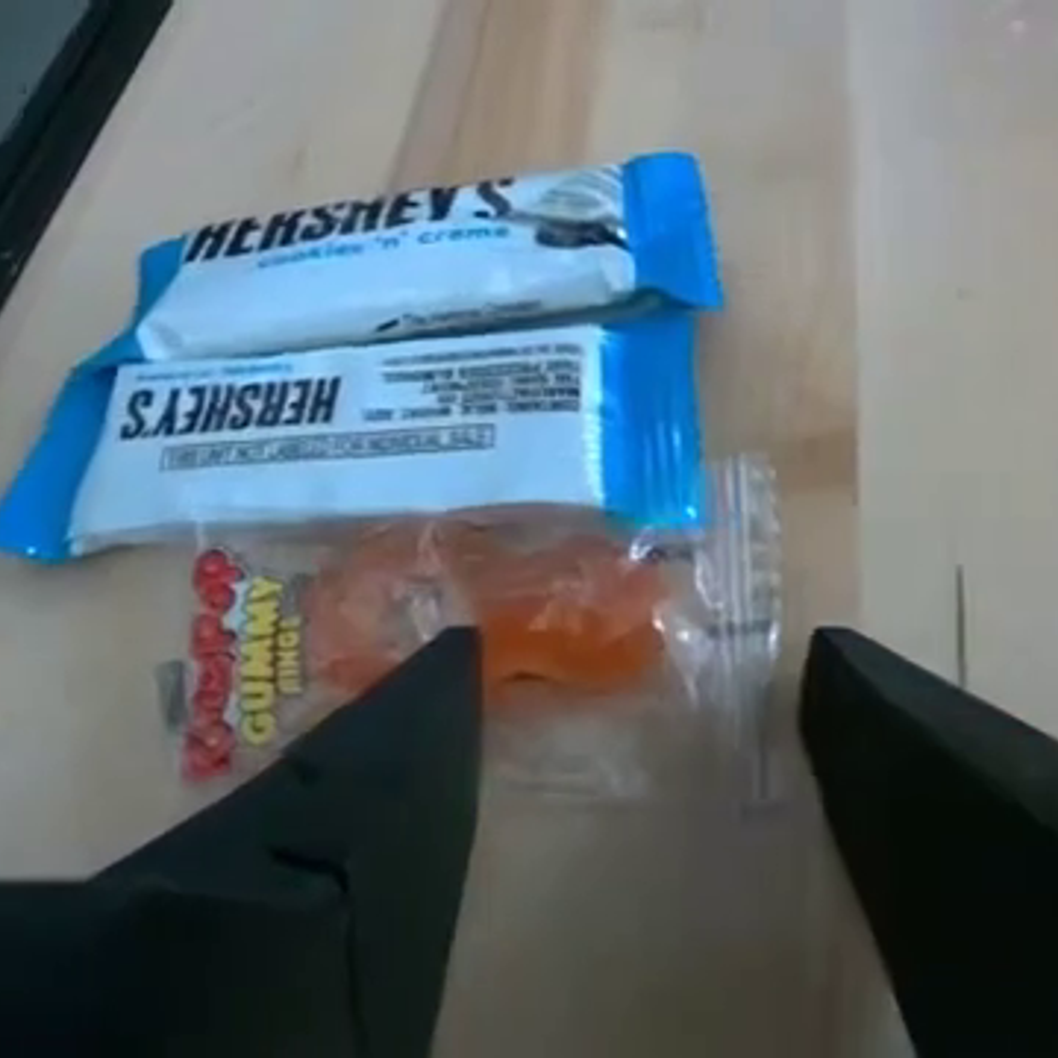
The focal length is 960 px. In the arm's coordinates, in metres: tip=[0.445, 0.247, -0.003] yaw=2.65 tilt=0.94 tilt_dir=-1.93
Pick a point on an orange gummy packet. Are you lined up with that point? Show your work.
Orange gummy packet: at (527, 636)
Going straight down, the gripper lands at: (679, 692)
Offset right in the image ≈ -0.017 m
Offset up in the image ≈ 0.007 m
Image right, in the arm's axes = (cos(yaw), sin(yaw)) = (cos(2.65), sin(2.65)) = (-0.882, 0.472)
Image up, in the arm's axes = (-sin(yaw), cos(yaw)) = (-0.472, -0.882)
Move = offset right · image right + offset up · image up = -0.017 · (-0.882, 0.472) + 0.007 · (-0.472, -0.882) = (0.012, -0.014) m
Goal = tip + move = (0.445, 0.247) + (0.012, -0.014) = (0.457, 0.233) m
Length of the move = √(0.012² + (-0.014)²) = 0.018 m
Lined up (within 0.02 m)? 0.018 < 0.02, so yes
